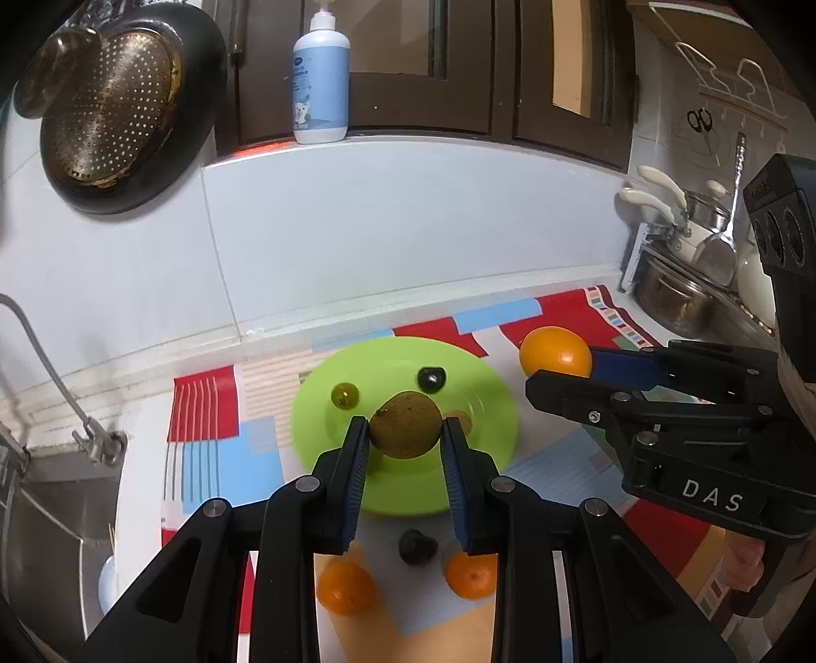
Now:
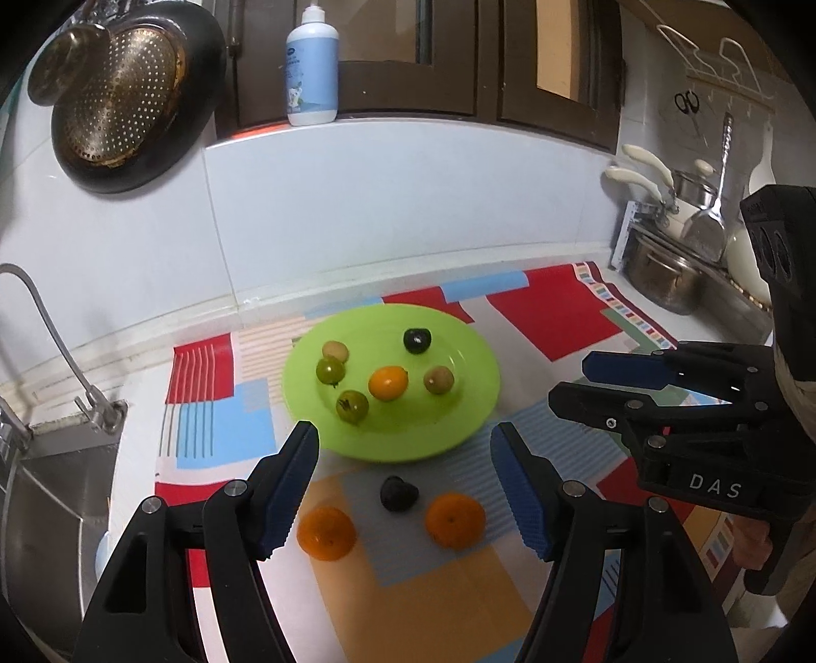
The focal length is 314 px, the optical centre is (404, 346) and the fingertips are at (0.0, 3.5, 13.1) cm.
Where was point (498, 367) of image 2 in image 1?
[514, 406]
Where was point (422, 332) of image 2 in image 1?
[437, 371]
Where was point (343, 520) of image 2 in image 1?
[362, 576]
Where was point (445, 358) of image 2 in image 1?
[461, 398]
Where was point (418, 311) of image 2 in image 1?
[430, 345]
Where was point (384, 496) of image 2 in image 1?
[403, 550]
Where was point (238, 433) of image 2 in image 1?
[245, 477]
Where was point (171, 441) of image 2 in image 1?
[175, 484]
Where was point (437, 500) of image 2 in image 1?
[457, 554]
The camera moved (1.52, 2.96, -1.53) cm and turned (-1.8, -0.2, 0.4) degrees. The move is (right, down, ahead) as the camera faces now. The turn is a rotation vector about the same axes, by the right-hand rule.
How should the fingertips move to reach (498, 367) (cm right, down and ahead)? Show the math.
Match in image 1: (514, 406)
Lens distortion: too large to triangulate
Estimated depth ≈ 30.4 cm
Right of the camera ≈ 9.4 cm
Down from the camera ≈ 2.1 cm
Offset = (right, down, depth) - fingertips = (9.4, 2.1, 30.4) - (0.0, 3.5, 13.1) = (9.4, -1.4, 17.3) cm
If I closed now, would that point be between the fingertips? no
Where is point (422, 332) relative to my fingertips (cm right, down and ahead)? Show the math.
Match in image 1: (437, 371)
Lens distortion: small
With the camera's turn undone = (437, 371) rotated by (1.8, 0.2, -0.4) degrees = (438, 361)
Parallax in y = 361 - 332 = 29 px
Pixels from centre = 361 - 346 = 15 px
Depth = (focal length × move down - pixels from centre × move ahead) / parallax = (314 × 2.96 - 15 × (-1.53)) / 29 = (929.44 - (-22.95)) / 29 = 952.39 / 29 = 32.8 cm
Right of the camera = (x - centre x) × depth / focal length = (422 - 404) × 32.8 / 314 = 1.9 cm
Down from the camera = (y - centre y) × depth / focal length = (332 - 346) × 32.8 / 314 = -1.5 cm
Offset = (right, down, depth) - fingertips = (1.9, -1.5, 32.8) - (0.0, 3.5, 13.1) = (1.9, -5.0, 19.7) cm
If I closed now, would that point be between the fingertips? no
